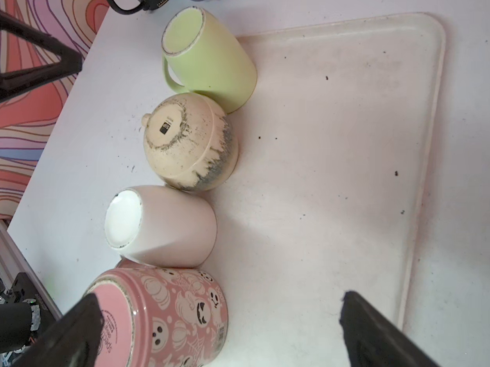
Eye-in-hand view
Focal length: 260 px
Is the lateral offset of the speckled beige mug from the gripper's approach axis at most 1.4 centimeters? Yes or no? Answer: No.
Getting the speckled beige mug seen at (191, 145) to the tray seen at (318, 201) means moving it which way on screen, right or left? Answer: Right.
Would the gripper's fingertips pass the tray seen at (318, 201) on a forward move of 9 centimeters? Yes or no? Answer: No.
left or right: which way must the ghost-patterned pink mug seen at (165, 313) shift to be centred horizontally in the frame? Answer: Right.
